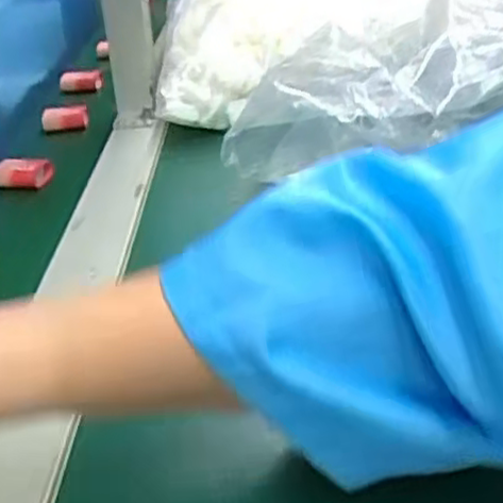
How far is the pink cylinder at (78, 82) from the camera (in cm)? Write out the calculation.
Edge pixels: (59, 83), (103, 81)
Physical size ≈ 4.7 cm
Apparent size = √((103 − 59)² + (83 − 81)²) = 44 px
Focal length ≈ 770 px
Depth = focal length × physical size ÷ apparent size = 770 × 4.7 ÷ 44 = 82.2 cm
